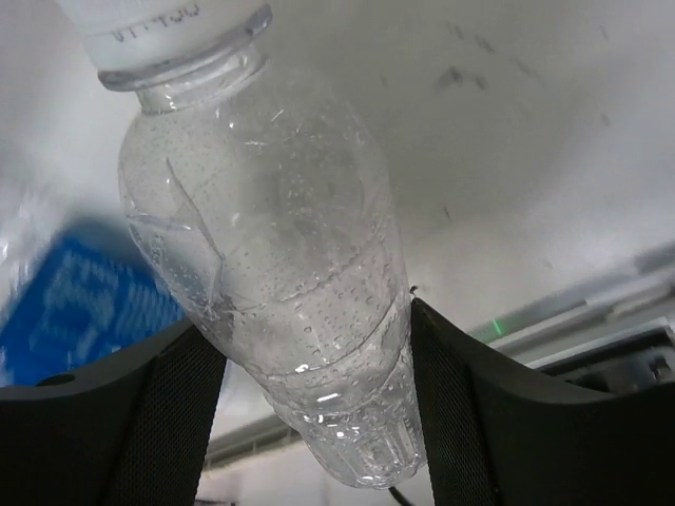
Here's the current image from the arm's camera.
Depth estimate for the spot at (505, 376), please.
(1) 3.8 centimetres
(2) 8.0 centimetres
2
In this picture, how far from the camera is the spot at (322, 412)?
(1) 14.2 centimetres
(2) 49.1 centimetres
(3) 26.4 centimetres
1
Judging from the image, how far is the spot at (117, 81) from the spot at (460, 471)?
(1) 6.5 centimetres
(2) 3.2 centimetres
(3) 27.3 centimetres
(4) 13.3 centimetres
4
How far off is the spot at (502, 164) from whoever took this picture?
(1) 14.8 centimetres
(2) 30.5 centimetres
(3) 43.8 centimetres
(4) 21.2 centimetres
1
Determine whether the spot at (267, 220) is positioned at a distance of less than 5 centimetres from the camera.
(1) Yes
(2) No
2
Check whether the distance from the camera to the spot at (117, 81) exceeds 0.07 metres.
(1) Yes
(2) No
1
